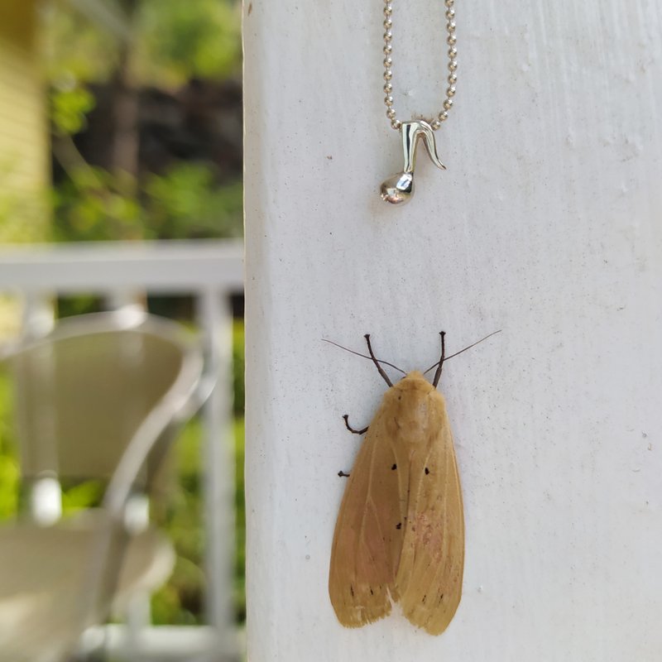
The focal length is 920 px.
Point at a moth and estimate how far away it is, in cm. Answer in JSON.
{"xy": [400, 510], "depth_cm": 10.7}
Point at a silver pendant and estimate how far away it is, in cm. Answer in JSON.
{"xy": [405, 178], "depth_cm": 10.5}
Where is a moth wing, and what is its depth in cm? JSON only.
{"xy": [434, 534], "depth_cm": 10.7}
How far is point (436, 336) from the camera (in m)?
0.11
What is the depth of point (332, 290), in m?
0.11
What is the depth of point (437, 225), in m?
0.11
